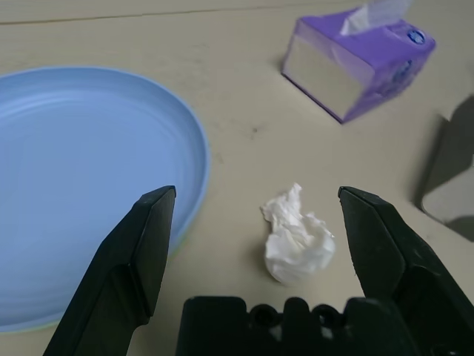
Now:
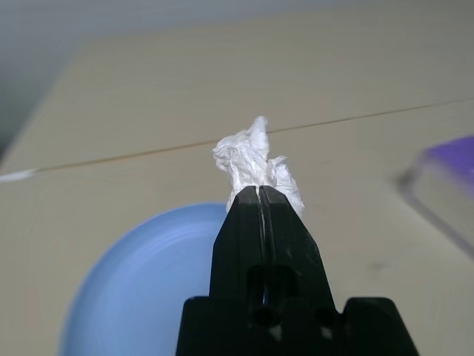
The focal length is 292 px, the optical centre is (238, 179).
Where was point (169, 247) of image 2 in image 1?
[16, 118]
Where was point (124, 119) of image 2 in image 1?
out of view
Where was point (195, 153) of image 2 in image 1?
[49, 27]
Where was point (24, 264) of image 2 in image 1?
out of view
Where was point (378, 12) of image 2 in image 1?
out of view
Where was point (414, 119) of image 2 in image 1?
[290, 13]
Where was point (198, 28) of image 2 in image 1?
out of view
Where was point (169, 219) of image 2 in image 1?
[11, 84]
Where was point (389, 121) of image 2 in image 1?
[268, 13]
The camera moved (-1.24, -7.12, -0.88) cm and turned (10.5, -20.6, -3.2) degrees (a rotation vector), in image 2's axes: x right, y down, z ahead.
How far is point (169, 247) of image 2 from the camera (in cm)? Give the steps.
Same point in image 1: (16, 118)
Lens distortion: small
With the camera's turn undone = (16, 118) rotated by (-10.5, 20.6, 3.2) degrees = (155, 171)
Disparity in y = 171 - 247 = -76 px
Pixels from centre = 171 - 179 = -8 px
Depth = (focal length × move down - pixels from centre × move ahead) / disparity = (292 × (-7.12) - (-8) × (-0.88)) / (-76) = (-2079.04 - 7.04) / (-76) = -2086.08 / (-76) = 27.4 cm
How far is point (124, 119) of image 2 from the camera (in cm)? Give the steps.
Same point in image 1: out of view, so can't triangulate
Estimated depth ≈ 47.8 cm
